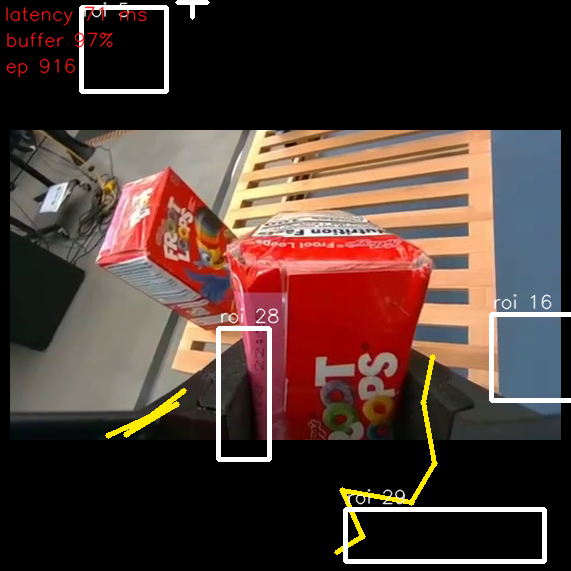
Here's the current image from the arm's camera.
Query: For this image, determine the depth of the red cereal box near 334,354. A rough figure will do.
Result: About 71 millimeters
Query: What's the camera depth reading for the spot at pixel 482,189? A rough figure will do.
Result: About 252 millimeters
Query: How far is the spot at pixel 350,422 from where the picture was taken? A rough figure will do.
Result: About 76 millimeters
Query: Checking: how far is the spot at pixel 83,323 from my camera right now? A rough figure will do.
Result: About 2171 millimeters
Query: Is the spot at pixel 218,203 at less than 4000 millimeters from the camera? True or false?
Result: True
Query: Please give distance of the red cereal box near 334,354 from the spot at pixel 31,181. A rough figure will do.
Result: About 4497 millimeters
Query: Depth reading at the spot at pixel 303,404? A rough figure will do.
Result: About 74 millimeters
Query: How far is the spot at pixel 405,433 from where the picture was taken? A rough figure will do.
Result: About 75 millimeters
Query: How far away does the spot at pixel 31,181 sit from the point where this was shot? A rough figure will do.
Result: About 3513 millimeters
